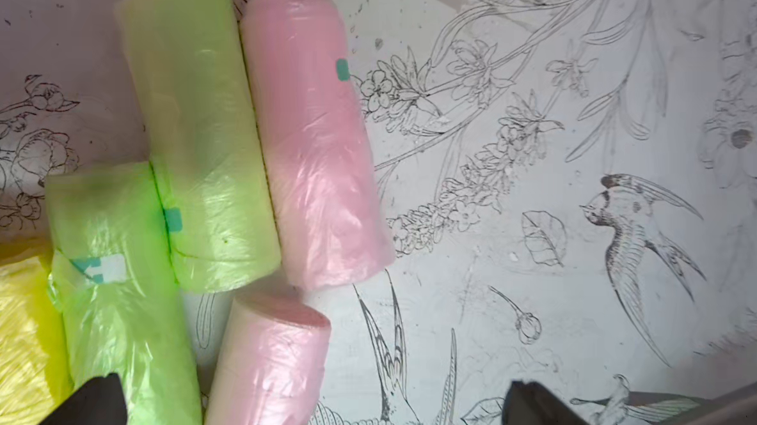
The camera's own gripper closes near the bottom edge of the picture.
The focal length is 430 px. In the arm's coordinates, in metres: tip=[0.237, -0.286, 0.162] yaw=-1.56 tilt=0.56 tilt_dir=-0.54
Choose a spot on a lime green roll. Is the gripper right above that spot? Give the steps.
Lime green roll: pixel (114, 282)
Where the gripper would land: (245, 278)
Offset right in the image ≈ -0.055 m
Offset up in the image ≈ 0.005 m
Image right, in the arm's axes = (cos(yaw), sin(yaw)) = (cos(-1.56), sin(-1.56)) = (0.011, -1.000)
Image up, in the arm's axes = (-sin(yaw), cos(yaw)) = (1.000, 0.011)
Move = offset right × image right + offset up × image up = -0.055 × (0.011, -1.000) + 0.005 × (1.000, 0.011) = (0.004, 0.055) m
Goal = tip + move = (0.237, -0.286) + (0.004, 0.055) = (0.241, -0.231) m
Distance to move = √(0.004² + 0.055²) = 0.055 m
Lined up (within 0.02 m)? 0.055 ≥ 0.02, so no
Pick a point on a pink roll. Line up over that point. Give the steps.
Pink roll: pixel (335, 239)
Where the gripper would land: (245, 278)
Offset right in the image ≈ 0.043 m
Offset up in the image ≈ 0.016 m
Image right, in the arm's axes = (cos(yaw), sin(yaw)) = (cos(-1.56), sin(-1.56)) = (0.011, -1.000)
Image up, in the arm's axes = (-sin(yaw), cos(yaw)) = (1.000, 0.011)
Move = offset right × image right + offset up × image up = 0.043 × (0.011, -1.000) + 0.016 × (1.000, 0.011) = (0.016, -0.043) m
Goal = tip + move = (0.237, -0.286) + (0.016, -0.043) = (0.253, -0.329) m
Distance to move = √(0.016² + (-0.043)²) = 0.046 m
Lined up to begin with (within 0.02 m)? 0.046 ≥ 0.02, so no
